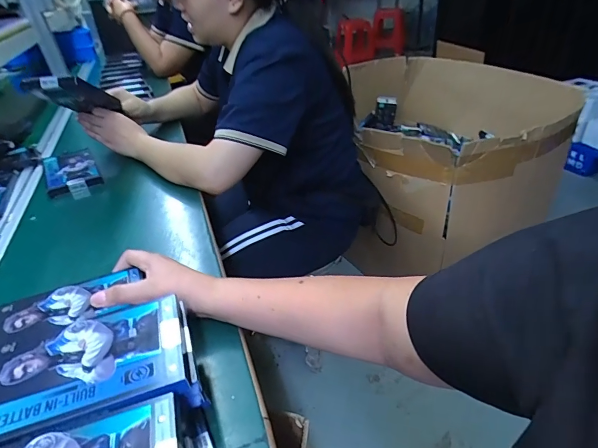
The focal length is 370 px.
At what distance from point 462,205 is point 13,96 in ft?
5.32

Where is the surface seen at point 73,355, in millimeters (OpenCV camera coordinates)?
(-177, 104, 296)

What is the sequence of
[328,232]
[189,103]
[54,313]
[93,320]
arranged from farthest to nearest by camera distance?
[189,103] > [328,232] > [54,313] > [93,320]

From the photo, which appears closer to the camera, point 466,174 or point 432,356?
point 432,356

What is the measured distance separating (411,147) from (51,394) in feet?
2.98

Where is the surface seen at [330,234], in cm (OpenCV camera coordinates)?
(8.0, 2.7, 95.4)

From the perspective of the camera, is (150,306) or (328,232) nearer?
(150,306)

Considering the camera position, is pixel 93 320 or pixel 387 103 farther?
pixel 387 103

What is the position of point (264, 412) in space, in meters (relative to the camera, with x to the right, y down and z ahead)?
(-0.031, 0.172, 0.338)

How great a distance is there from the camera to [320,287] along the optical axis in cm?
37.8

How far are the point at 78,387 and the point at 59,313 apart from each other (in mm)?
145

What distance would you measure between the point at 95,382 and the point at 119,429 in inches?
1.87

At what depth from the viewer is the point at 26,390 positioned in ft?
0.89

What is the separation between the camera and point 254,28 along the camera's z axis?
705 mm

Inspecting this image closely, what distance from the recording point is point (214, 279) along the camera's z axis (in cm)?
41.5

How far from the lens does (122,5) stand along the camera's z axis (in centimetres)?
139.1

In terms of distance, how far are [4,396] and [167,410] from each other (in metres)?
0.12

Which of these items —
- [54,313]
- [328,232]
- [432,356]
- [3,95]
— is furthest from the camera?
[3,95]

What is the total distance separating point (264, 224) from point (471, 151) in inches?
20.81

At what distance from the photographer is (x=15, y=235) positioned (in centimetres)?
60.0

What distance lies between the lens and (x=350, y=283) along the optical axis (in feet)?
1.26

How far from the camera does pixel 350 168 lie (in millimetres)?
981

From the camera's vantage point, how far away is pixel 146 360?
28.7cm
